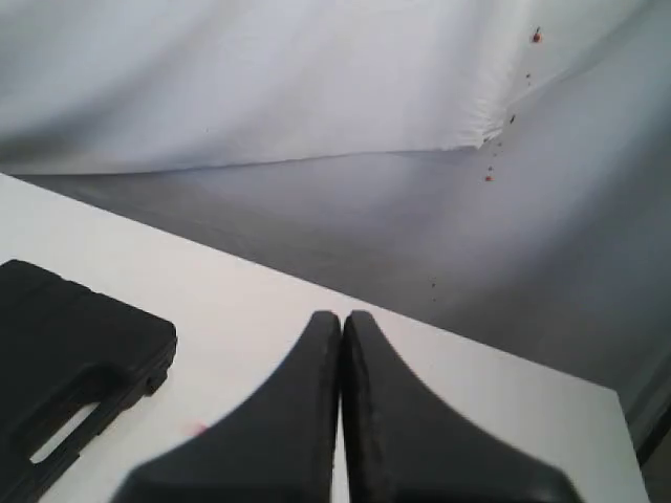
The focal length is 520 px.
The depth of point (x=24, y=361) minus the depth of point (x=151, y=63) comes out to -0.478 m.
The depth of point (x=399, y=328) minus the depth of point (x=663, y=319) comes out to -0.241 m.
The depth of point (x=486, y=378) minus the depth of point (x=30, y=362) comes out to 0.205 m.
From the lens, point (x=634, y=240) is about 0.913 m away.
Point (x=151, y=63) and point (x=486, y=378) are 0.780 m apart.
